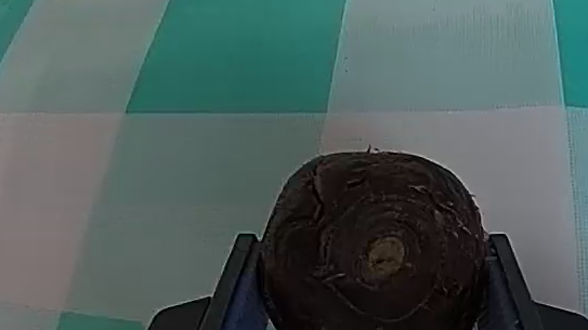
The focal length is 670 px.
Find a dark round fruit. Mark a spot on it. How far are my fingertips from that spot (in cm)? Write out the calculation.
Where the fingertips would meet: pixel (378, 276), depth: about 12.9 cm
Dark round fruit: pixel (374, 284), depth: about 10.4 cm
Ahead = object depth - fingertip depth = 10.4 - 12.9 = -2.5 cm
Right of the fingertips: about -0.1 cm
Down from the fingertips: about -0.6 cm
Distance = sqrt(ahead^2 + right^2 + down^2) = sqrt((-2.5)^2 + (-0.1)^2 + (-0.6)^2) = 2.6 cm
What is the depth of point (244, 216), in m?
0.149
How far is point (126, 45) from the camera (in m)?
0.191
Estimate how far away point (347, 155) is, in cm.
11.8
